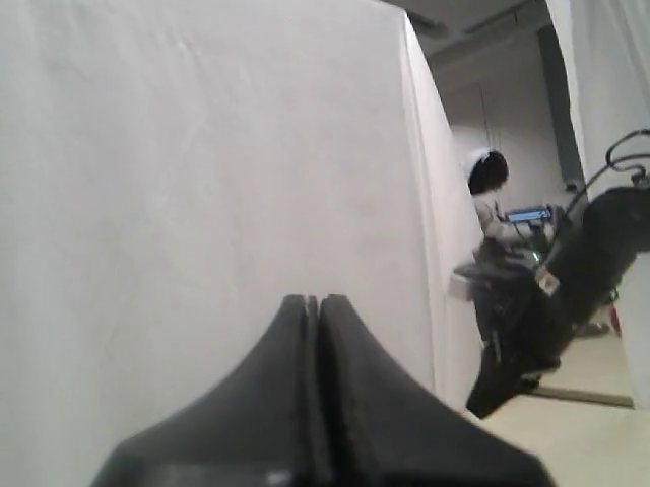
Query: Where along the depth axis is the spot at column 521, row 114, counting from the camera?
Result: That's 352.8cm.
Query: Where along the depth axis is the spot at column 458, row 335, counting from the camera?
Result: That's 110.8cm.
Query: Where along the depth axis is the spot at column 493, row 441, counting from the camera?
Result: That's 6.1cm.
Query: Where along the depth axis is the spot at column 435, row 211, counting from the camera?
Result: That's 108.6cm.
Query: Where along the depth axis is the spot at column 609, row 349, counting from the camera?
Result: That's 144.7cm.
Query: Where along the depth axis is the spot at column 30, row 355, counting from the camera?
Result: That's 61.7cm.
